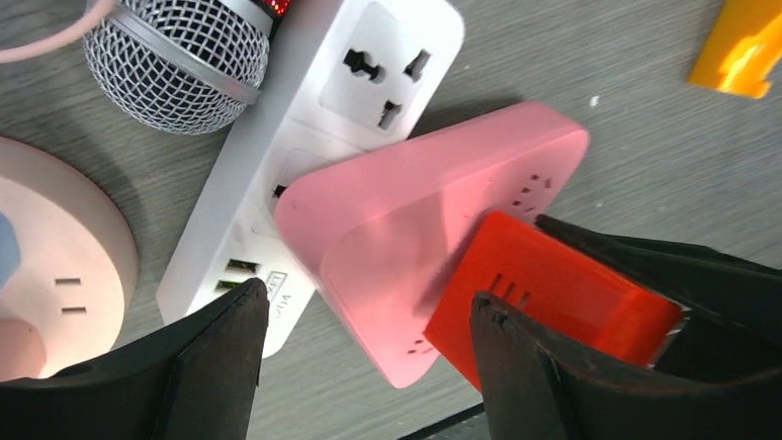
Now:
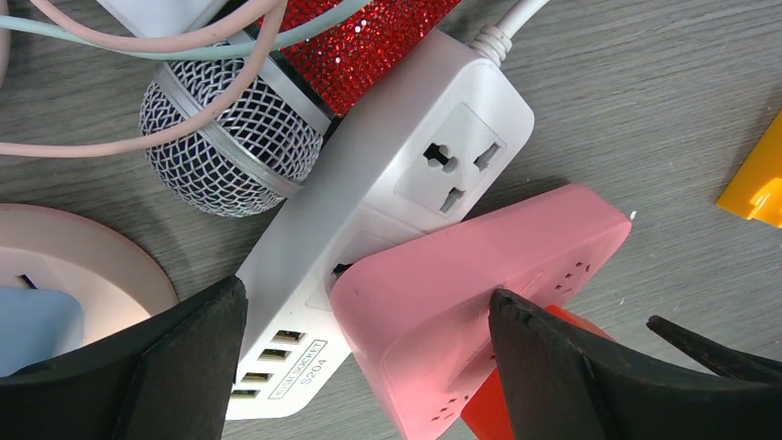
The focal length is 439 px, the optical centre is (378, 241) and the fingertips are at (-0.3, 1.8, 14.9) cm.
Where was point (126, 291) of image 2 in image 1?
[58, 204]
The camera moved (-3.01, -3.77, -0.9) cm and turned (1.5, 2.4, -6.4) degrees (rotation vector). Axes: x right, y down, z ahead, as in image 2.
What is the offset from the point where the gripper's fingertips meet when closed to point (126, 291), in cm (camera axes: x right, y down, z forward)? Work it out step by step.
Same point in image 1: (58, 204)
Lens distortion: small
Without the rotation = (58, 204) rotated by (-1.5, -2.4, 6.4) degrees = (36, 177)
Parallax in y = 177 - 291 = -114 px
Pixels from centre = 177 - 241 = -64 px
Depth = (focal length · move down - pixels from centre · move ahead) / parallax = (439 · (-3.77) - (-64) · (-0.9)) / (-114) = (-1655.03 - 57.6) / (-114) = -1712.63 / (-114) = 15.0 cm
Right of the camera = (x - centre x) · depth / focal length = (126 - 378) · 15.0 / 439 = -8.6 cm
Down from the camera = (y - centre y) · depth / focal length = (291 - 241) · 15.0 / 439 = 1.7 cm
Offset = (right, down, depth) - fingertips = (-8.6, 1.7, 15.0) - (-0.3, 1.8, 14.9) = (-8.3, -0.1, 0.1) cm
Between the fingers? no
